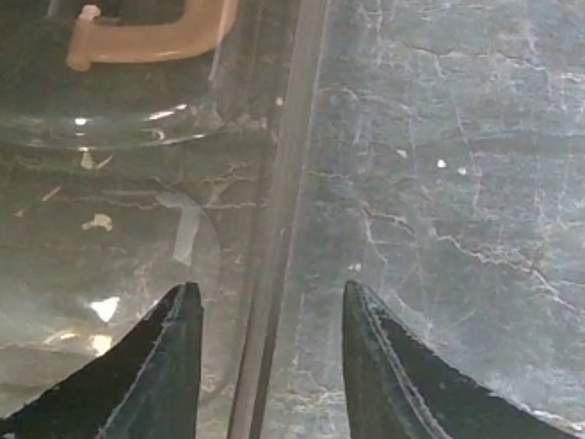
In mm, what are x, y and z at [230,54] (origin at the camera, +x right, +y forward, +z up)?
(-23, 282, 61)

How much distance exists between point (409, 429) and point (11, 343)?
0.205 m

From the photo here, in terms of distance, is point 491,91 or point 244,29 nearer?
point 491,91

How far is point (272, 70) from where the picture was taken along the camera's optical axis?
277 mm

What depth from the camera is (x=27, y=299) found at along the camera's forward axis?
0.850 ft

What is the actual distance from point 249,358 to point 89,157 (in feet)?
0.309

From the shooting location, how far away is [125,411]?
0.086m

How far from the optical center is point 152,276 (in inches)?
10.12

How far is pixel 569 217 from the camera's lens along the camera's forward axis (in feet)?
0.801

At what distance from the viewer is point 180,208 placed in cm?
26.4

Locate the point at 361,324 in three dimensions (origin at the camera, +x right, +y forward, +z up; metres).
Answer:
(0.011, 0.120, -0.016)

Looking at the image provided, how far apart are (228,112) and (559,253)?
0.121 m

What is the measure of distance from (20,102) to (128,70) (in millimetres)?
43

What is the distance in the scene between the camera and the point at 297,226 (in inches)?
10.09

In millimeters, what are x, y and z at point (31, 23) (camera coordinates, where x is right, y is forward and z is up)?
(-102, 297, 76)

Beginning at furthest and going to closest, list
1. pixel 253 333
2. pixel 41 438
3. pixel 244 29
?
1. pixel 244 29
2. pixel 253 333
3. pixel 41 438

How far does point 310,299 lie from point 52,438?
0.567ft

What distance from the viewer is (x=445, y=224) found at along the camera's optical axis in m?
0.249

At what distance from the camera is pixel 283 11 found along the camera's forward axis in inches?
11.23

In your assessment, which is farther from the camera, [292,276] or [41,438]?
[292,276]

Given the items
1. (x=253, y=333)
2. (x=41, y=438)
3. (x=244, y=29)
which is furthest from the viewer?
(x=244, y=29)

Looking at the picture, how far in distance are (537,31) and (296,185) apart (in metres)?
0.100

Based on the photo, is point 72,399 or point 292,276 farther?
point 292,276
